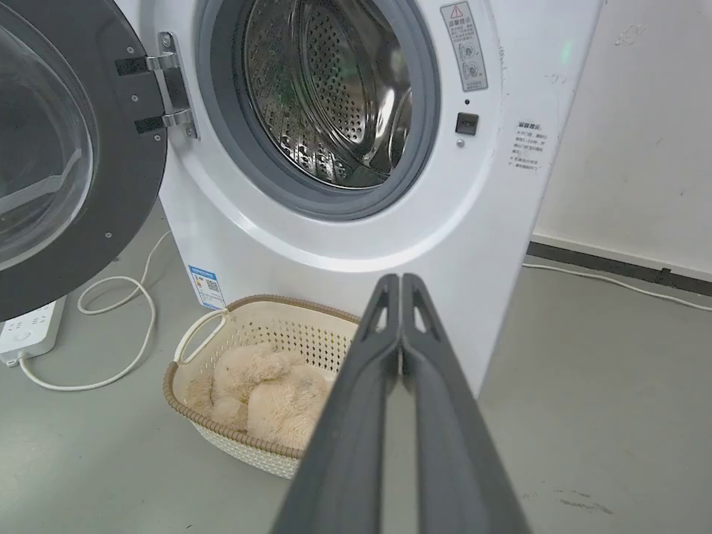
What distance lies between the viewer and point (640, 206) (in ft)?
2.555

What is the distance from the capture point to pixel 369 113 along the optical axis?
804 mm

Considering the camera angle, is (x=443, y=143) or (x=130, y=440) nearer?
(x=443, y=143)

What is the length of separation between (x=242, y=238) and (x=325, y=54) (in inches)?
15.63

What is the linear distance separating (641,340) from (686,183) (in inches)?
14.14

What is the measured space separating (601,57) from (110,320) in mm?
1169

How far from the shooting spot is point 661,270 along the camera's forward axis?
2.715 ft

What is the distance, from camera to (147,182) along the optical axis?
53.6 centimetres

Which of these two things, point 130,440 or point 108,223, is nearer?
point 108,223

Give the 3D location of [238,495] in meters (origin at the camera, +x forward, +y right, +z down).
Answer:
(0.539, -0.170, 0.330)

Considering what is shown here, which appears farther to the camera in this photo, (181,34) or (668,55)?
(668,55)

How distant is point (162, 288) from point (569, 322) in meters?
0.957

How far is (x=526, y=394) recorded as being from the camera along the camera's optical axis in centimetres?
65.2

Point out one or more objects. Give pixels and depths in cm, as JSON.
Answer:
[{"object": "door", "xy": [119, 171], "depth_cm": 50.3}, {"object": "white power strip", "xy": [30, 329], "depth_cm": 78.0}]

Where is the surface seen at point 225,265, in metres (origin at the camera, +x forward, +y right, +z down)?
(0.688, -0.237, -0.004)

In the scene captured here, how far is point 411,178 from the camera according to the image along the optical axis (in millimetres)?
445

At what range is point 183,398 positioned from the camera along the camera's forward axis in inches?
21.12

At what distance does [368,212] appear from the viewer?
0.504 metres
